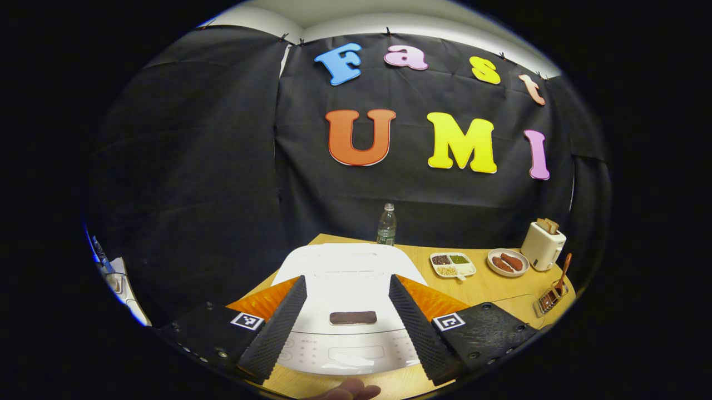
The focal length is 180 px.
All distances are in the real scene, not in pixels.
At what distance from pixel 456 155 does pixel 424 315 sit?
799 millimetres

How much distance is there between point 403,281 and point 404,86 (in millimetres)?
894

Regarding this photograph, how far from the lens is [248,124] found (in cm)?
60.7

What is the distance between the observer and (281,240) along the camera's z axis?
0.874m

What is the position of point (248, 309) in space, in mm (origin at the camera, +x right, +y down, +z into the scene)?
(-67, 76, 76)

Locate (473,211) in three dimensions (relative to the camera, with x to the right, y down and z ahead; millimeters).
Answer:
(551, 49, 701)

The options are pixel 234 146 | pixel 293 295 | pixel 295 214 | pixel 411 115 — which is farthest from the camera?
pixel 295 214

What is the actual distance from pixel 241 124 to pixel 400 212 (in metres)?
0.845

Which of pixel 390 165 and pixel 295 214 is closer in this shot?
pixel 390 165

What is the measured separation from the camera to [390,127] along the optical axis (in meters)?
0.717

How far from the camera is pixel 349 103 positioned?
0.718 meters

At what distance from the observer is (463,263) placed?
1.723 ft

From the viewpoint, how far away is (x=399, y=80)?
25.43 inches

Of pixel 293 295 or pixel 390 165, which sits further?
pixel 390 165

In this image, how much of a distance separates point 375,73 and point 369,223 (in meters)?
0.858

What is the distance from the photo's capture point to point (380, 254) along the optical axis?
0.320 meters

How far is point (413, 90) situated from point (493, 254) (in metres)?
0.902

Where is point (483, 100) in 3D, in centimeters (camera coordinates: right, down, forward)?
(64.3, -58.7, 56.7)

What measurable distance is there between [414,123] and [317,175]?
52.6cm

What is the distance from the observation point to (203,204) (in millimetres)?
503

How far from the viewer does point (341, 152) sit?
0.777 m

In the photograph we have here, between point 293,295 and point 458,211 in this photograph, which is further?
point 458,211

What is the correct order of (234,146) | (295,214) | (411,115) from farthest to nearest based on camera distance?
1. (295,214)
2. (411,115)
3. (234,146)
